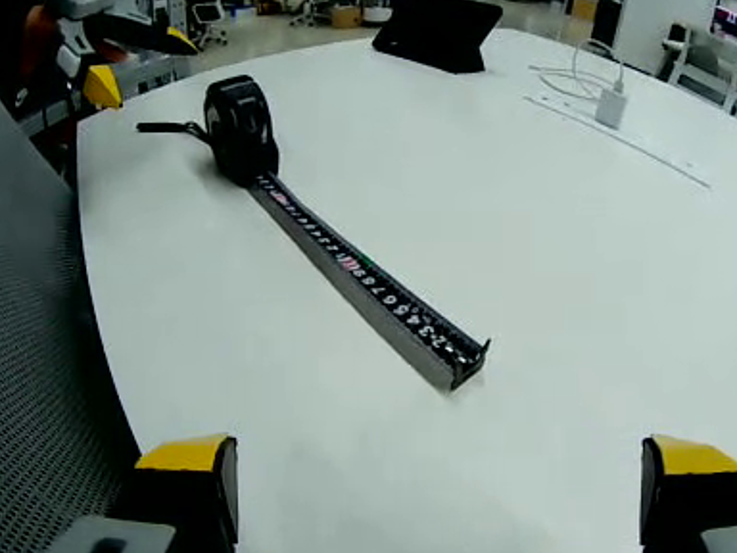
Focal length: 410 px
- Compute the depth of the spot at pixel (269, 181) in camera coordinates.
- 329 millimeters
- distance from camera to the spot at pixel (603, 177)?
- 360 millimeters
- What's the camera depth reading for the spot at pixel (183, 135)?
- 428 millimeters
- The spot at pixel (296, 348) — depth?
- 219 millimeters
